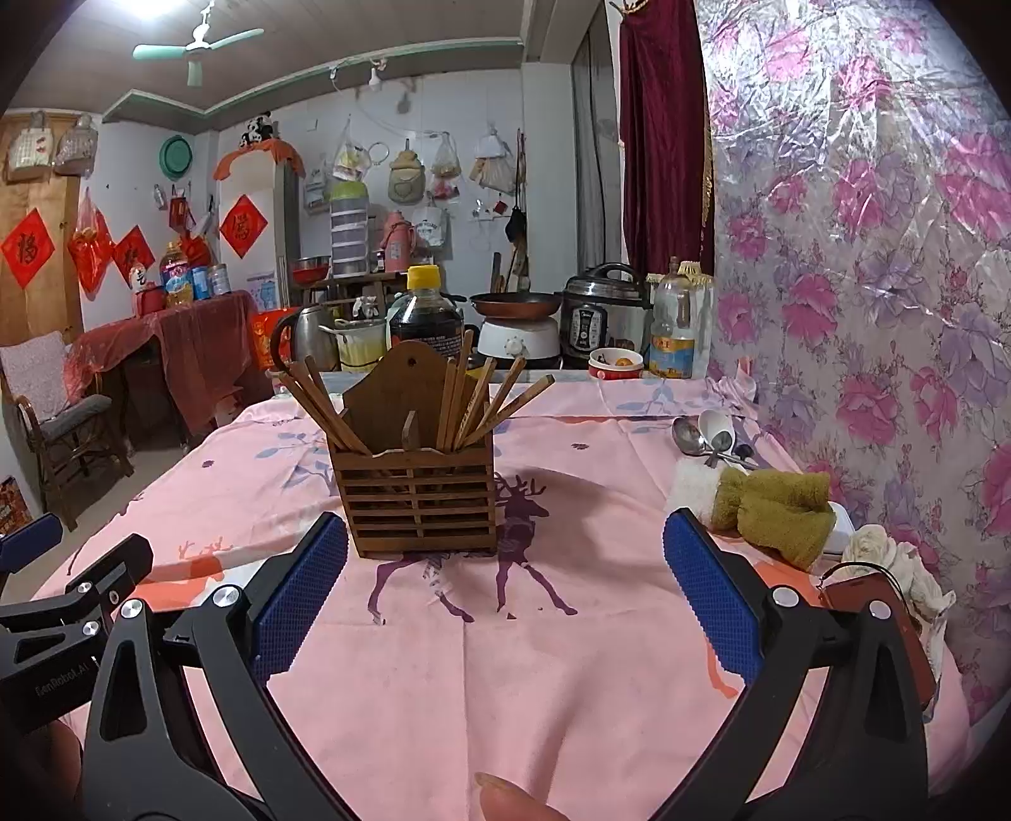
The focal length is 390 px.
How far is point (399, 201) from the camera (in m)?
2.219
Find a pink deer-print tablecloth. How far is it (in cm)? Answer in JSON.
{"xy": [567, 633], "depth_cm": 26.1}
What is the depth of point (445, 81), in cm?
192.9
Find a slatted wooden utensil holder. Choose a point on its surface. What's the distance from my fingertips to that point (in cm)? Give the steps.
Where the fingertips would meet: pixel (509, 511), depth ≈ 12.9 cm
Slatted wooden utensil holder: pixel (416, 500), depth ≈ 33.4 cm
Forward = object depth − fingertip depth = 33.4 − 12.9 = 20.5 cm
Right of the fingertips ≈ -8.2 cm
Down from the fingertips ≈ 4.9 cm
Distance = √(forward² + right² + down²) = √(20.5² + (-8.2)² + 4.9²) = 22.6 cm
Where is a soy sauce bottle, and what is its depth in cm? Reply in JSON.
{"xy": [424, 316], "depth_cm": 36.4}
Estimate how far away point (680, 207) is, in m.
0.660
